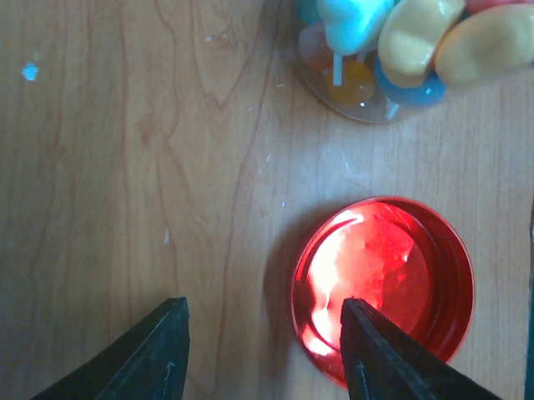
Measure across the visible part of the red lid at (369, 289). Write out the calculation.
Physical size: about 6.5 cm
Opposite edges: (291, 308), (470, 265)
Apparent size = sqrt((470 - 291)^2 + (308 - 265)^2) = 184 px
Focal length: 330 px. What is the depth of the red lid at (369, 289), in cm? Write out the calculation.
Depth = focal length * physical size / apparent size = 330 * 6.5 / 184 = 11.7 cm
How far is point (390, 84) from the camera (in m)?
0.090
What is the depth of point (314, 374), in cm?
11.3
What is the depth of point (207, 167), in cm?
10.6
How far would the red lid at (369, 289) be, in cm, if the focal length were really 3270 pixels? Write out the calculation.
Depth = focal length * physical size / apparent size = 3270 * 6.5 / 184 = 115.5 cm
